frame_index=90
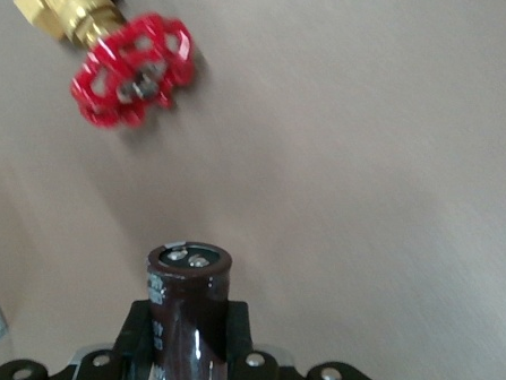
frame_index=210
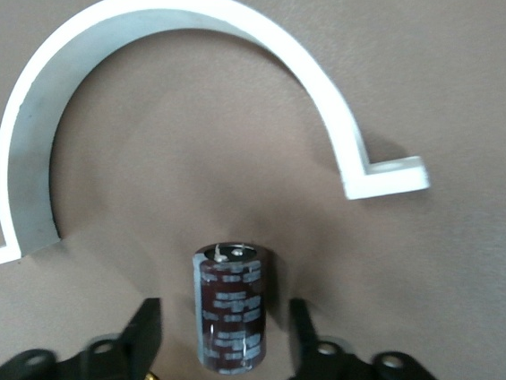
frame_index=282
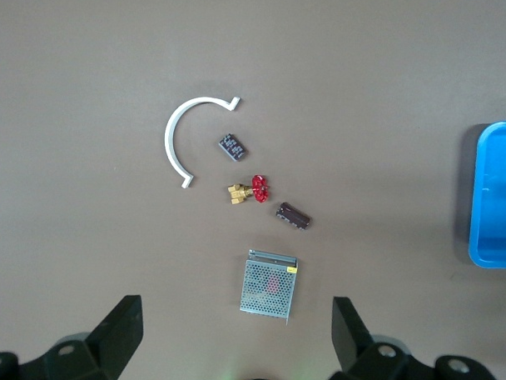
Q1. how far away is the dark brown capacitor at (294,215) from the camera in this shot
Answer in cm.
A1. 61.4 centimeters

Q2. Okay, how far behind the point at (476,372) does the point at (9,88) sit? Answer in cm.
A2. 56.1 centimeters

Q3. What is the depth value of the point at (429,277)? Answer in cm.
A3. 62.8 centimeters

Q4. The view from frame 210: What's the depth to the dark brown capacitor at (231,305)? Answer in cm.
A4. 13.2 centimeters

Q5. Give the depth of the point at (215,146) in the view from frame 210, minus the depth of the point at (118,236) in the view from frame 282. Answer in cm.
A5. -53.3 centimeters

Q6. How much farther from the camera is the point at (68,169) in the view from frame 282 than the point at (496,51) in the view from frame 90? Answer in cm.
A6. 49.6 centimeters

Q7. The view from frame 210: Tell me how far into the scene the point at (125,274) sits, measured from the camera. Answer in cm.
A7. 17.5 centimeters

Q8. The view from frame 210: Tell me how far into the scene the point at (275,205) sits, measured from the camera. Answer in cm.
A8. 14.9 centimeters

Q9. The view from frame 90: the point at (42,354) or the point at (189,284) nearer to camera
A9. the point at (189,284)

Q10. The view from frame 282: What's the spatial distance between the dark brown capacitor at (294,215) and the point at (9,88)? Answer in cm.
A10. 62.5 centimeters

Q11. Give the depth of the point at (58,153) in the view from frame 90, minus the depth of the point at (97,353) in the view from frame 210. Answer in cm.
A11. 9.1 centimeters

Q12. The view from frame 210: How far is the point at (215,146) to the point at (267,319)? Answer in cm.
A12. 8.2 centimeters

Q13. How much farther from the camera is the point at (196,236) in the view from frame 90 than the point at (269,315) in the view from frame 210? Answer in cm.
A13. 4.7 centimeters

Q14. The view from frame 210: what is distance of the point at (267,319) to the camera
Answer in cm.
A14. 16.0 centimeters

